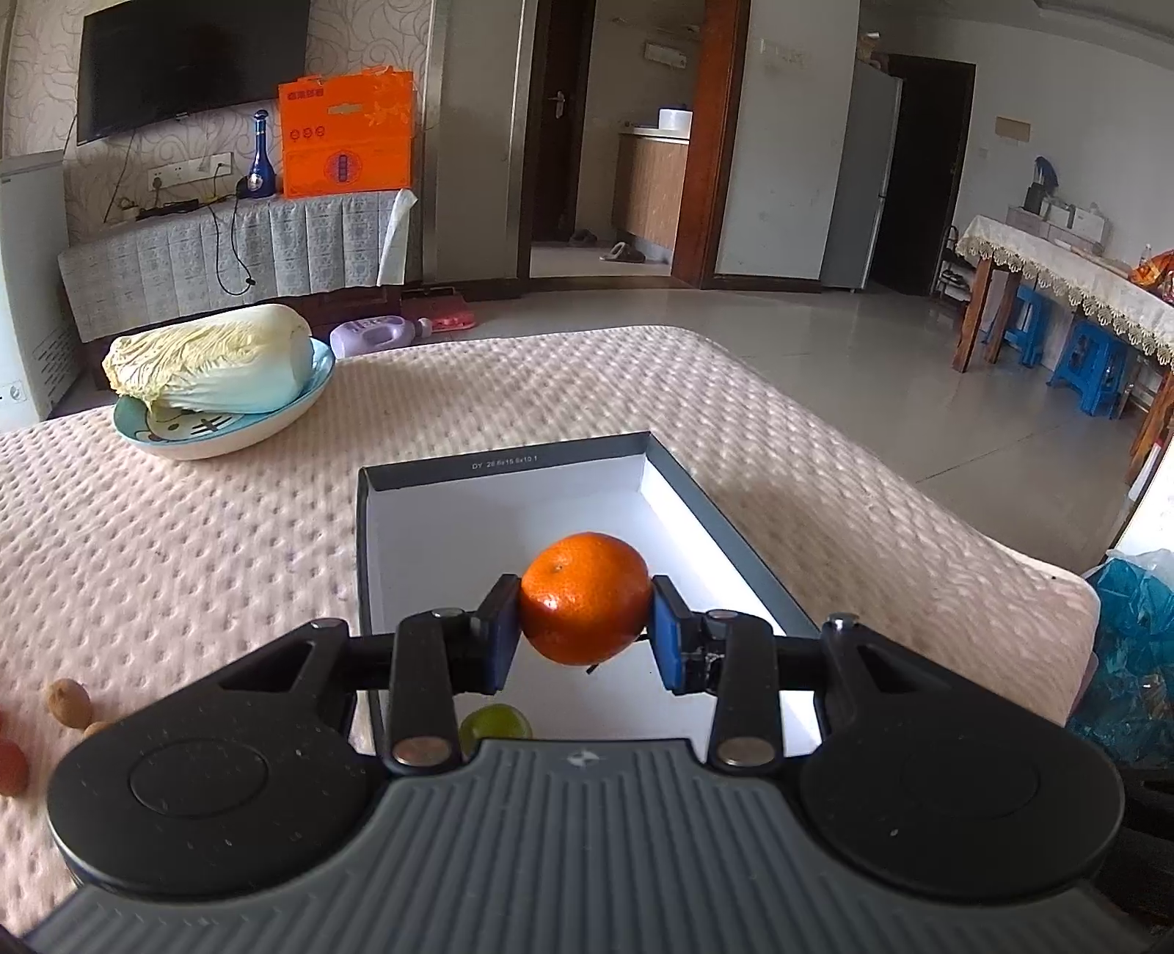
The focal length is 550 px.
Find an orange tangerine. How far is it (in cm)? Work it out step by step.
Pixel: (585, 599)
Opposite edges: (525, 636), (644, 561)
Apparent span = sqrt((644 - 525)^2 + (636 - 561)^2) = 141 px
True span: about 3.6 cm
Distance from the camera = focal length * true span / apparent span = 550 * 3.6 / 141 = 14.0 cm
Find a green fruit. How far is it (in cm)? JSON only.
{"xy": [496, 723], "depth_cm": 17.7}
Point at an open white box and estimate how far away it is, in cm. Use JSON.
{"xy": [500, 507], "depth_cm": 30.9}
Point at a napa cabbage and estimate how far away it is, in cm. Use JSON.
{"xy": [213, 357], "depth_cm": 33.5}
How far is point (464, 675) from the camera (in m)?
0.101
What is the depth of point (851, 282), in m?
3.112
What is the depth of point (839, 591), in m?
0.282
